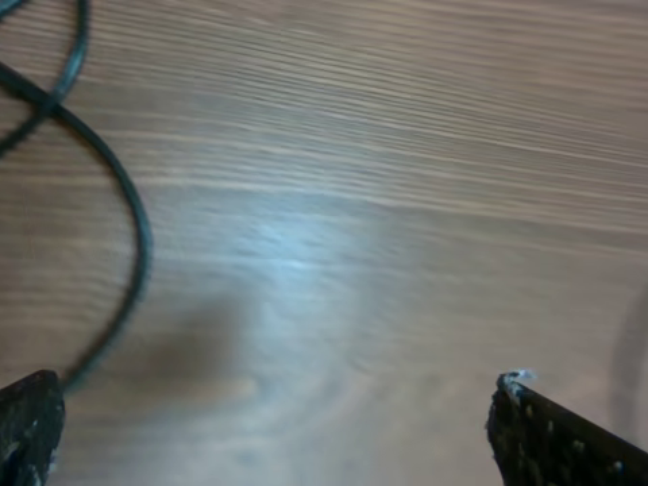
### Depth estimate for point (375, 224), please. I need it in inches. Round it. Just the number.
9

### Estimate the distance that separates point (172, 330) and point (536, 463). I need it in inches. Round it. Just the number.
6

### What's the distance from my viewpoint to point (128, 311) (inches)? Round it. Just the number.
7

### Give an estimate of the distance between point (375, 224) and point (556, 253). I need it in inches. Round it. Just the number.
5

### Distance of point (8, 370) from the lens (inches)? Round it. Just the number.
7

### Need the closer of point (172, 330) and point (556, 253) to the camera.
point (172, 330)

### Who is nearer to the camera, point (348, 434) or point (536, 463)?
point (536, 463)

